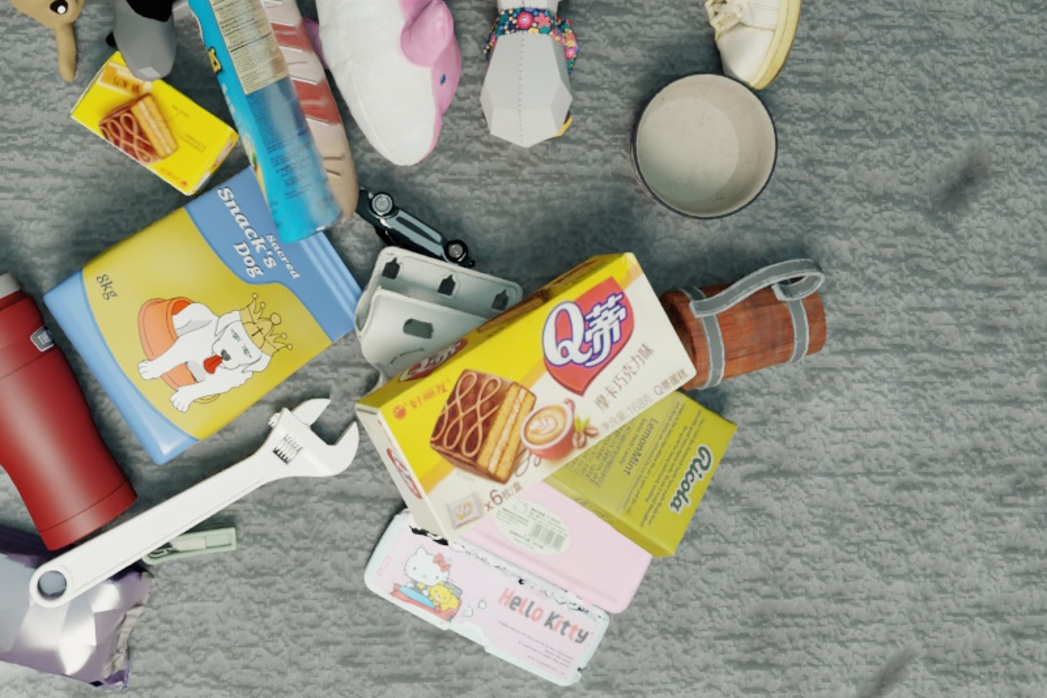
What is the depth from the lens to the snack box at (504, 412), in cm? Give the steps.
Edges: (392, 477), (664, 309)
Physical size across the line of sight ≈ 23.4 cm
Size in the image = √((664 − 392)² + (477 − 309)²) = 320 px
Focal length ≈ 1200 px
Depth = focal length × physical size / size in the image = 1200 × 23.4 / 320 = 87.8 cm
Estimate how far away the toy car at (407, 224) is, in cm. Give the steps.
Edges: (359, 194), (473, 267)
Physical size across the line of sight ≈ 10.7 cm
Size in the image = √((473 − 359)² + (267 − 194)²) = 135 px
Depth = focal length × physical size / size in the image = 1200 × 10.7 / 135 = 95.1 cm
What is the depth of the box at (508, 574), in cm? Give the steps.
Edges: (393, 515), (606, 630)
Physical size across the line of sight ≈ 19.3 cm
Size in the image = √((606 − 393)² + (630 − 515)²) = 242 px
Depth = focal length × physical size / size in the image = 1200 × 19.3 / 242 = 95.7 cm
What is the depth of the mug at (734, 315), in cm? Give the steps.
Edges: (668, 316), (824, 275)
Physical size across the line of sight ≈ 12.7 cm
Size in the image = √((824 − 668)² + (316 − 275)²) = 161 px
Depth = focal length × physical size / size in the image = 1200 × 12.7 / 161 = 94.7 cm
